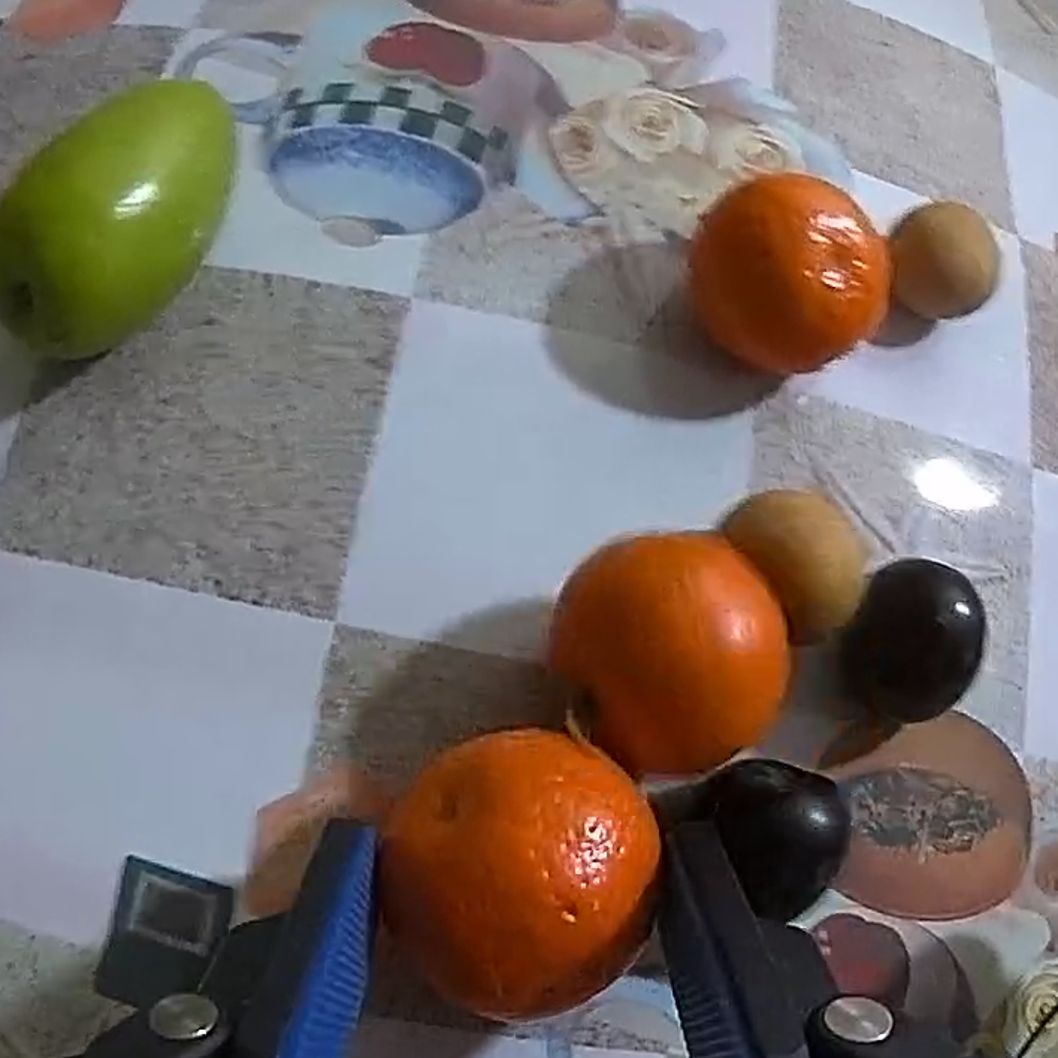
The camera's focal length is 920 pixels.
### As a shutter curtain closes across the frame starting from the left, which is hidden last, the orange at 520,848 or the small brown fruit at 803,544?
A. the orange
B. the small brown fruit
B

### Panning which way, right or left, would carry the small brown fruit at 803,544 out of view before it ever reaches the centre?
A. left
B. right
A

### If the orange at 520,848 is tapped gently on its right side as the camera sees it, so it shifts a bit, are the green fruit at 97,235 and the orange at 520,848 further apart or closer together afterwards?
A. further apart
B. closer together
B

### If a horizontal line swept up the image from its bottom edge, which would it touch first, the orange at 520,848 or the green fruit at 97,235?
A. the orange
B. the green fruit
A

